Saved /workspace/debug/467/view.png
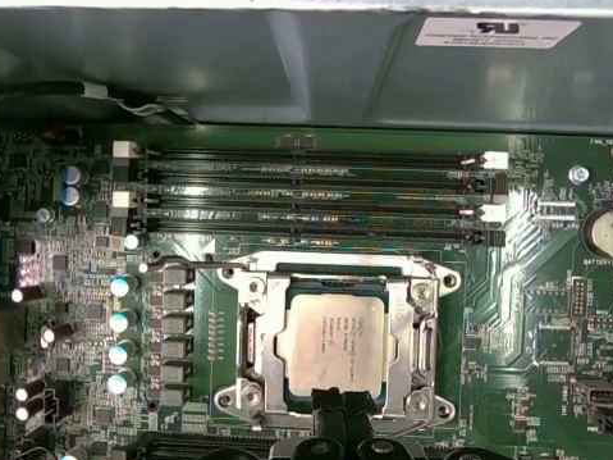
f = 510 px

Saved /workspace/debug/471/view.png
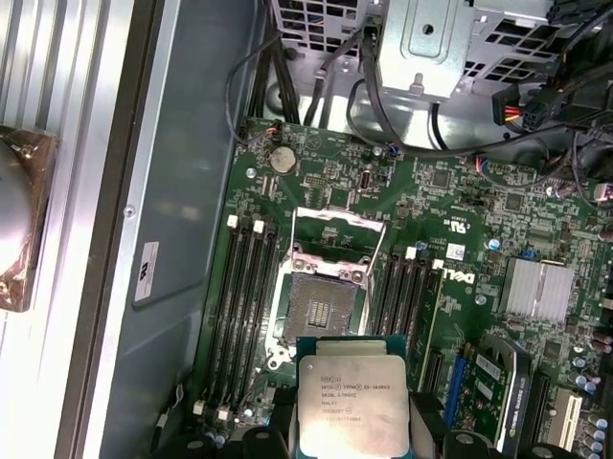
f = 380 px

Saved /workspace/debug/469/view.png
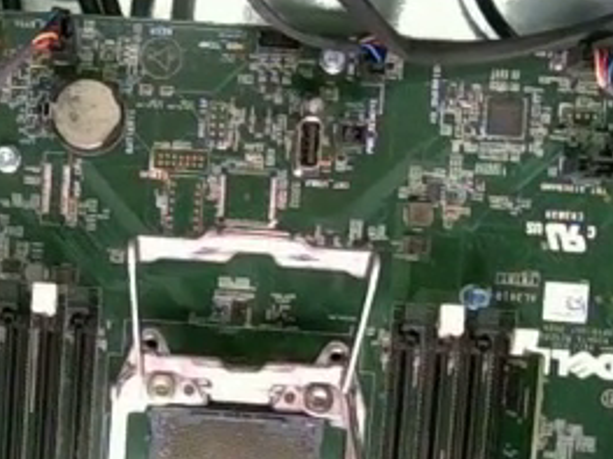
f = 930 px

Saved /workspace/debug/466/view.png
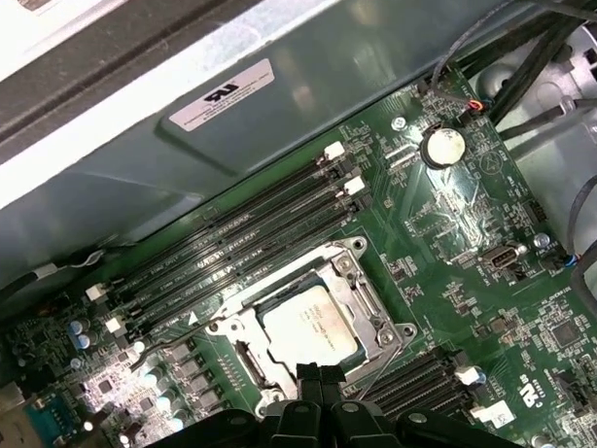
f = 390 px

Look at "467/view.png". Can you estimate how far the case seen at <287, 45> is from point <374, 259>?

12cm

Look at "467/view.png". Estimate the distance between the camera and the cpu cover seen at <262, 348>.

21cm

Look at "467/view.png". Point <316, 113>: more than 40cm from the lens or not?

no

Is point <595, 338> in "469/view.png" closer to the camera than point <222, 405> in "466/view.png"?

no

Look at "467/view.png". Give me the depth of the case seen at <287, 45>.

12cm

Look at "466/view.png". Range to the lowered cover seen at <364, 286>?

21cm

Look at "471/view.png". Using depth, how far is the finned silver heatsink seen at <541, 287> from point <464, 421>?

11cm

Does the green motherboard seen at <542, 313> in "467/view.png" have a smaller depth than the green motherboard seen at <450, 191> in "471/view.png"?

yes

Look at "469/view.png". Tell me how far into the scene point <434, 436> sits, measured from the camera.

27cm

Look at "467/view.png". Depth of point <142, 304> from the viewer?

22cm

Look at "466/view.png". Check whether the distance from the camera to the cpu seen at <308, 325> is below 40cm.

yes

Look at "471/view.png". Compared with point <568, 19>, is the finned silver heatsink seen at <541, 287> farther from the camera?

yes

